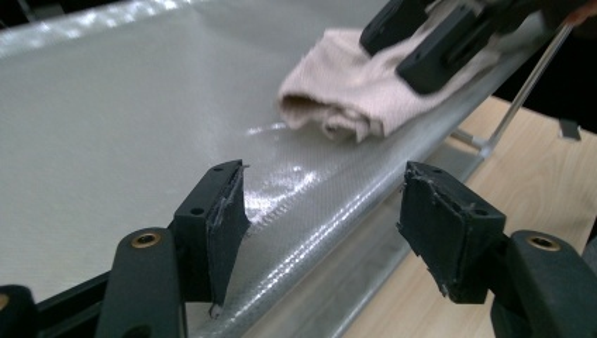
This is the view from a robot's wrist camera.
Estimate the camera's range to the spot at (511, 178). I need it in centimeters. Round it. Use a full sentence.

Measured from the camera, the spot at (511, 178) is 37 centimeters away.

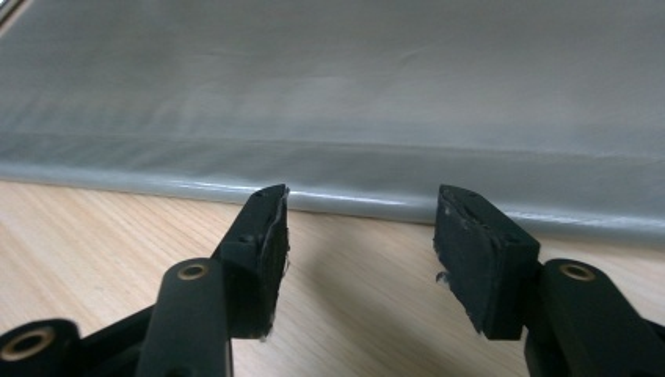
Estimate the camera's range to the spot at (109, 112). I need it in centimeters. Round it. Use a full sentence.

Measured from the camera, the spot at (109, 112) is 18 centimeters away.

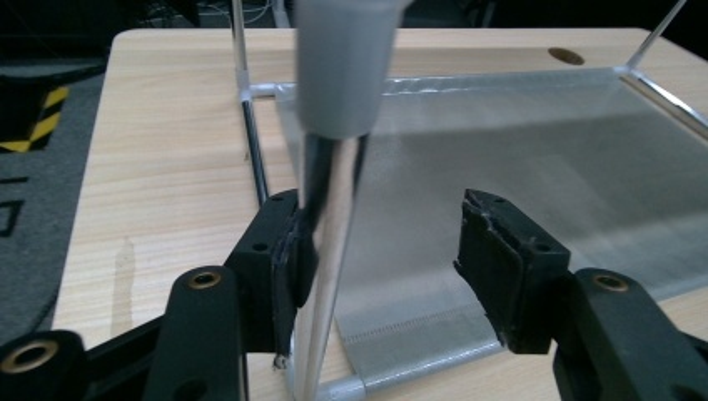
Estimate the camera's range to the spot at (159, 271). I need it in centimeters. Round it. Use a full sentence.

Measured from the camera, the spot at (159, 271) is 21 centimeters away.

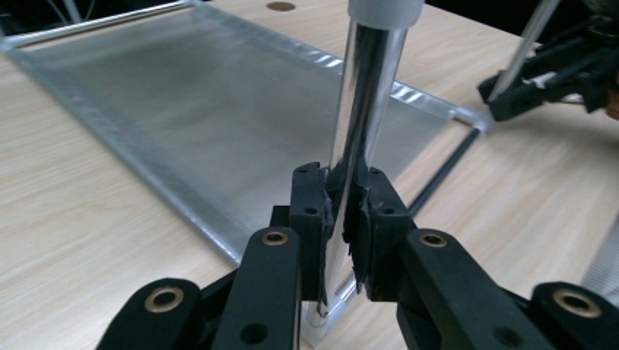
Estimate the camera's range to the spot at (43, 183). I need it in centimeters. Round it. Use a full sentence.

Measured from the camera, the spot at (43, 183) is 24 centimeters away.

